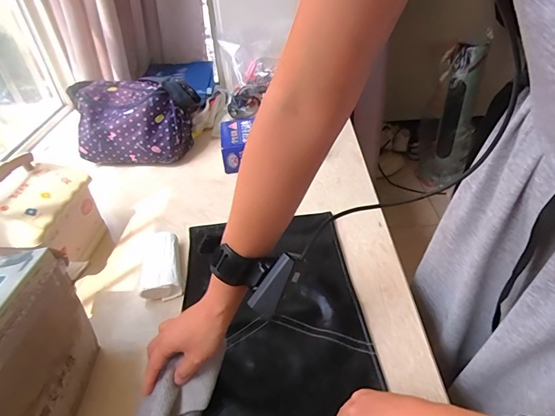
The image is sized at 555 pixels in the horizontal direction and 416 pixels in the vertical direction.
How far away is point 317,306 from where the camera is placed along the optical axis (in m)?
0.555

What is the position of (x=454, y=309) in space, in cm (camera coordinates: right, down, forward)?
(24.3, 13.9, 50.5)

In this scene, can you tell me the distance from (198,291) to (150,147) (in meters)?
0.441

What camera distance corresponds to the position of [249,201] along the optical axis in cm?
33.6

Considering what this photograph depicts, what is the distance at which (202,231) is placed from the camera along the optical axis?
717 millimetres

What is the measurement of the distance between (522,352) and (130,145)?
0.851m

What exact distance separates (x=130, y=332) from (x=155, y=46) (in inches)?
35.50

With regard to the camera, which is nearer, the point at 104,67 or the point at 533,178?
the point at 533,178

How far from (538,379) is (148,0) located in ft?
3.848

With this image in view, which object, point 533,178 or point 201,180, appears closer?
point 533,178

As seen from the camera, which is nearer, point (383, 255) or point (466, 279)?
point (466, 279)

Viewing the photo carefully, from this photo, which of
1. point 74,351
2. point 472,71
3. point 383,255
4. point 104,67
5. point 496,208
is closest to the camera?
point 496,208

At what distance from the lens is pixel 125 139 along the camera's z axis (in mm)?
887

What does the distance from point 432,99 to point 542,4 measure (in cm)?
184.1

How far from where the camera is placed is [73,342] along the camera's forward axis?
44.3cm

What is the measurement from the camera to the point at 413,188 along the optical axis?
6.164 ft

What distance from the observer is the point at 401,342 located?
507 mm

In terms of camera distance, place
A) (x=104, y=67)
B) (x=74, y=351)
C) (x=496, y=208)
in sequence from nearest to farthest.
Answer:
(x=496, y=208)
(x=74, y=351)
(x=104, y=67)

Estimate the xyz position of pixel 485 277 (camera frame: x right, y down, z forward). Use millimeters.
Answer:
(257, 86, 455)

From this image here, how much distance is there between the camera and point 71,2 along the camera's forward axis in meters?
1.007

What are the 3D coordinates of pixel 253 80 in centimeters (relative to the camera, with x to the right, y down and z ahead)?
(-7.0, -37.5, 108.3)

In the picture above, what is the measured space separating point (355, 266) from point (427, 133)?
60.33 inches

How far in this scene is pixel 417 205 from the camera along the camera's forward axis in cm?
179.0
